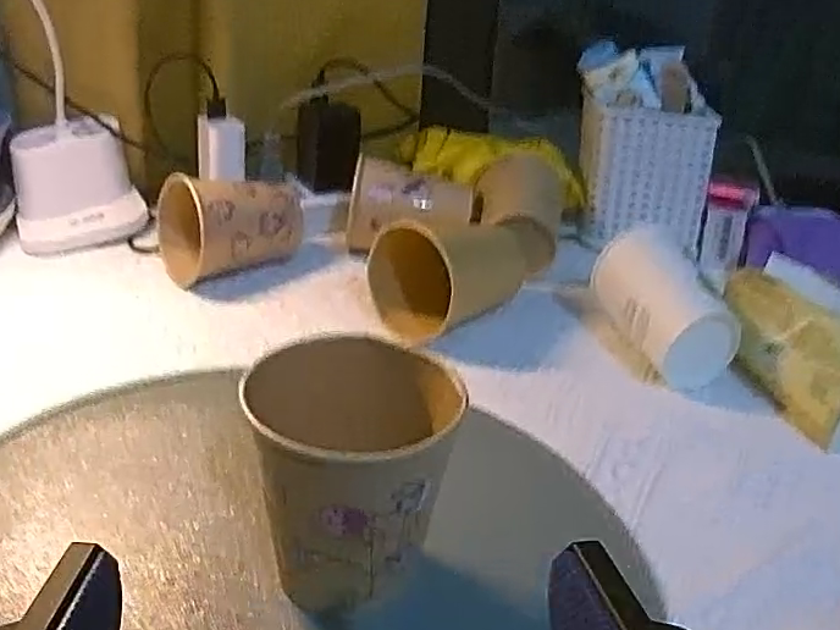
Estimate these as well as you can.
### Which way would you flick the white cup at (661,311), right or left from the camera's view, to widen its gap to the lit desk lamp?
right

### Which of the tissue pack or the lit desk lamp leaves more empty space between itself and the top of the image?
the tissue pack

### A guess about which side of the white cup at (661,311) the tissue pack is on turned out incorrect. Which side was guessed, left or right?
left

### For an observer opposite the camera and looking at it, does the brown paper cup at (351,484) appear to the right of the lit desk lamp?
no

### If the picture loses rows of pixels from its top, does the brown paper cup at (351,484) outlast the white cup at (661,311)?
yes

### If you subtract the horizontal image position of the brown paper cup at (351,484) from that of the tissue pack, measured from the left edge, is the result positive?
yes

